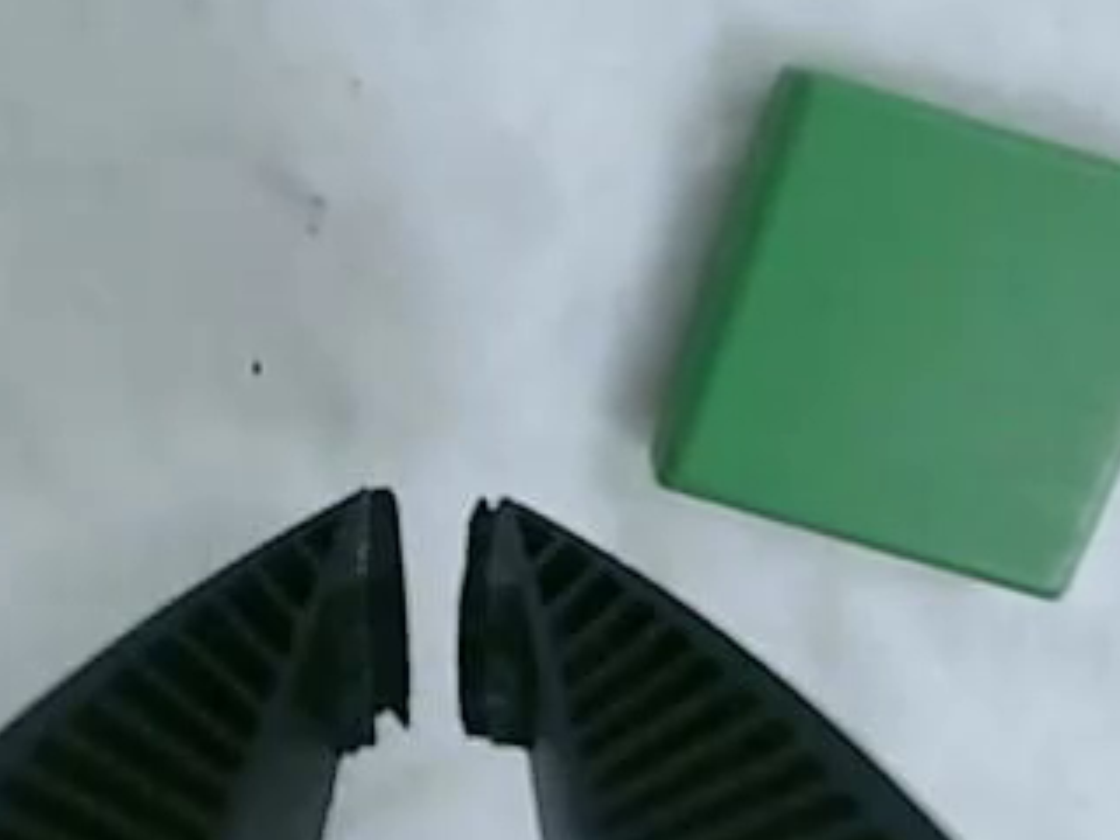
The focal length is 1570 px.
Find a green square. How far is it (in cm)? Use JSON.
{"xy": [939, 330], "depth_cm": 12.6}
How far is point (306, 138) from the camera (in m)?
0.131
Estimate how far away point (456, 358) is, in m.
0.135
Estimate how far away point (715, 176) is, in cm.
13.1
